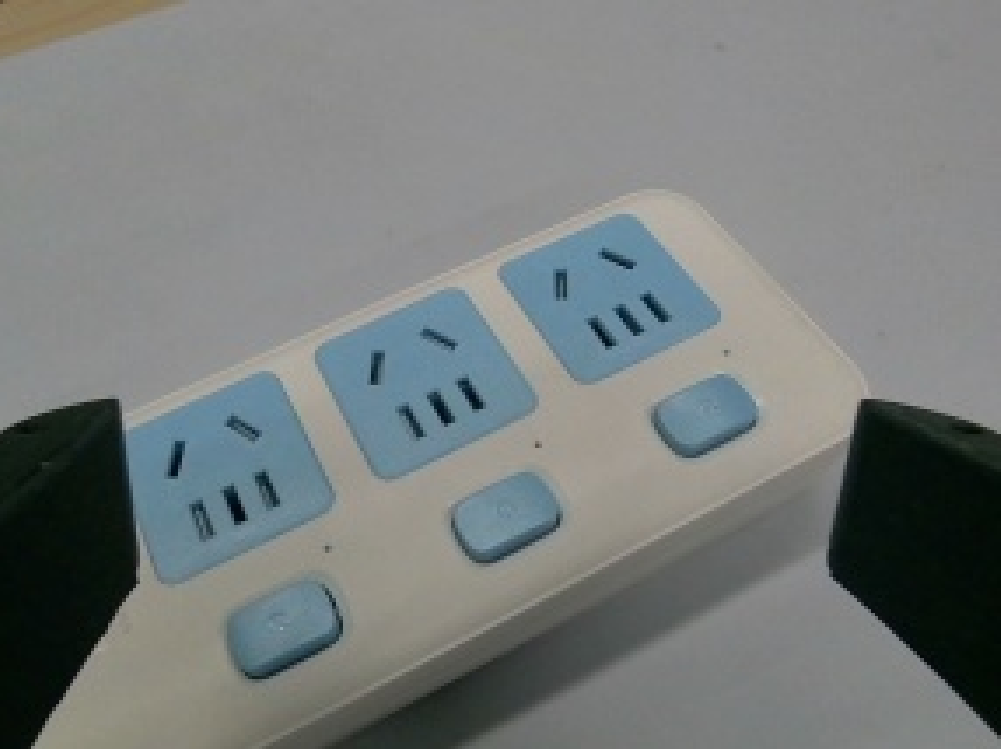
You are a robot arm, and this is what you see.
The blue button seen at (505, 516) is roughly 1.2 centimeters across.
